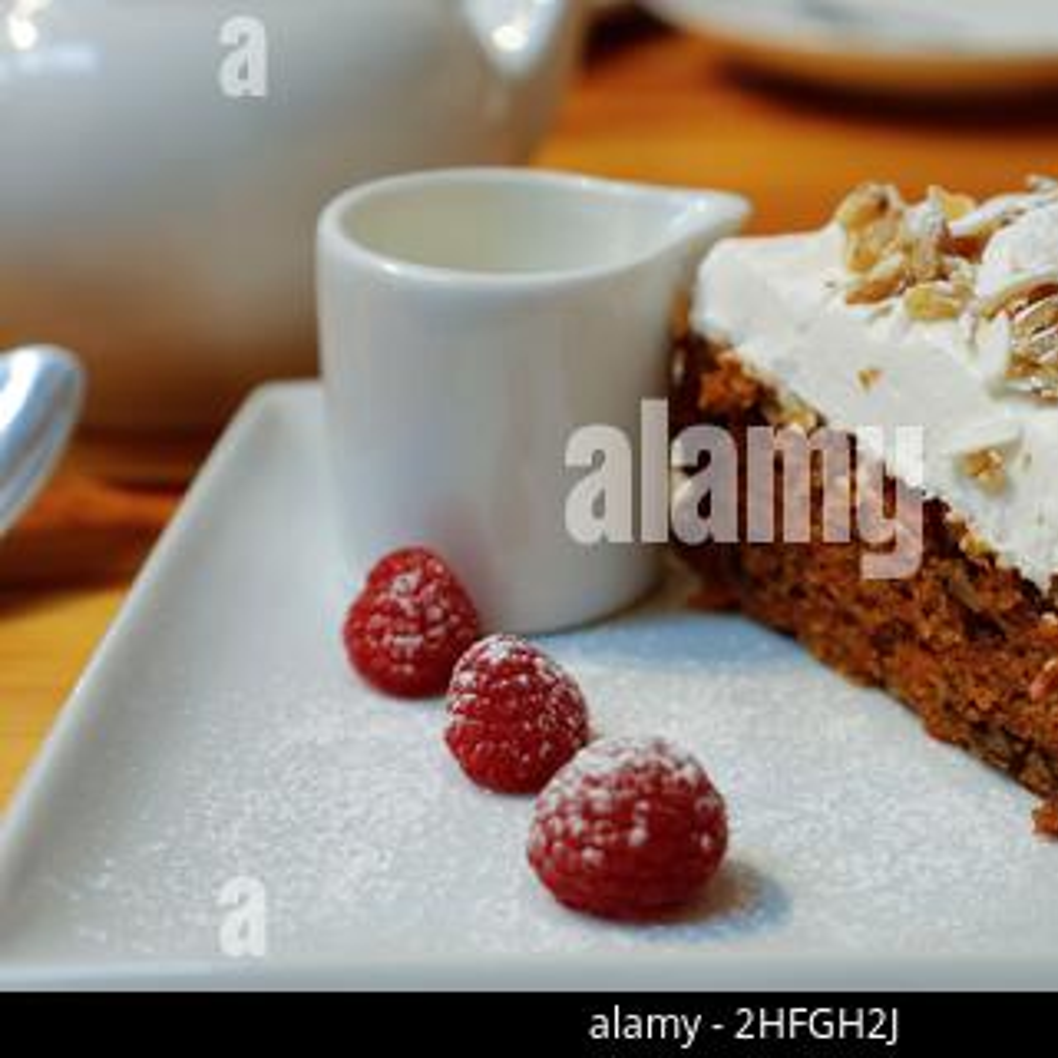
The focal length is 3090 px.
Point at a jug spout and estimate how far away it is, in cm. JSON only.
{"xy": [702, 223], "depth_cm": 41.0}
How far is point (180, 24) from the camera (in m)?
0.431
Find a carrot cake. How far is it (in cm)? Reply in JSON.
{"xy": [1003, 497], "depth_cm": 36.3}
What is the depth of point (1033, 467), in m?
0.358
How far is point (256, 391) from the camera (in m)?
0.457
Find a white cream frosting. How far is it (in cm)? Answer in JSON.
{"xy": [970, 398], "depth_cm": 36.7}
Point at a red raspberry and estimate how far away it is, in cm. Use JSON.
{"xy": [629, 828], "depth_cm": 34.1}
